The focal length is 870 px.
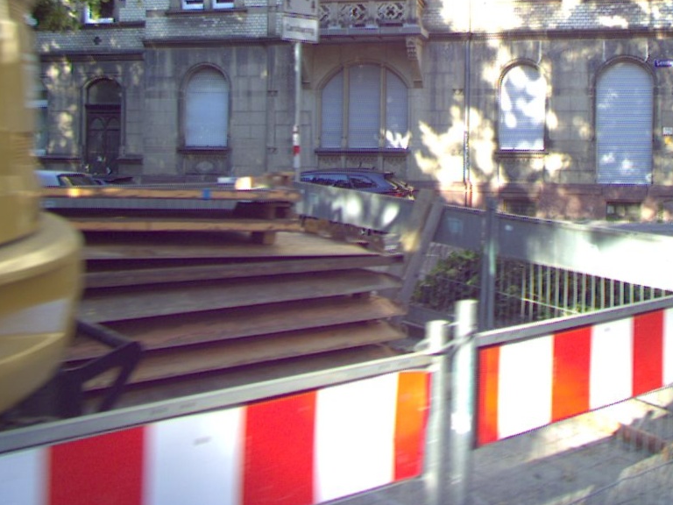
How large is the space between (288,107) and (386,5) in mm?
3820

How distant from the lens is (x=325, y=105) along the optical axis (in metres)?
22.5

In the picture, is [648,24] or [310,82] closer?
[648,24]

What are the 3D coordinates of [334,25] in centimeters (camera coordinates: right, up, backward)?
(-4, 532, -2083)

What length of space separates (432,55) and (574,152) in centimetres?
419

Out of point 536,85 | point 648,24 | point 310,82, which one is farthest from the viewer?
point 310,82

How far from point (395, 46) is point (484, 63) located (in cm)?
228

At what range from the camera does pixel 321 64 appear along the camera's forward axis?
2225 centimetres

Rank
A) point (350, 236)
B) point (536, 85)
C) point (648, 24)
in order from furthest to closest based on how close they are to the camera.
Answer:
point (536, 85), point (648, 24), point (350, 236)

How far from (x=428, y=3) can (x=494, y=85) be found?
2.59 metres

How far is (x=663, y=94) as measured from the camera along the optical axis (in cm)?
1990

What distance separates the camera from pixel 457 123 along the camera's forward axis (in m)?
21.3

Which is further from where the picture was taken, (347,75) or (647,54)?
(347,75)

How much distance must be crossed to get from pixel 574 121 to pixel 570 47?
5.68 feet

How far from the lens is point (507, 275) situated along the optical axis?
23.7ft

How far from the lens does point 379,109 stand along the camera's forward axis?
72.5ft

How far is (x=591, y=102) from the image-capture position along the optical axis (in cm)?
2041

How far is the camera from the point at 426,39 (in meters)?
21.3

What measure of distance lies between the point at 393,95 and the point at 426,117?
1.06 m

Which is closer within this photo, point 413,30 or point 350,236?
point 350,236

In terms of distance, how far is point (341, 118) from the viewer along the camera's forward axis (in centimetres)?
2244

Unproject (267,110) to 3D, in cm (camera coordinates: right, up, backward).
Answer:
(-179, 363, -2282)

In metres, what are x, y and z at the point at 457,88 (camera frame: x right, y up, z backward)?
(3.06, 3.94, -21.25)
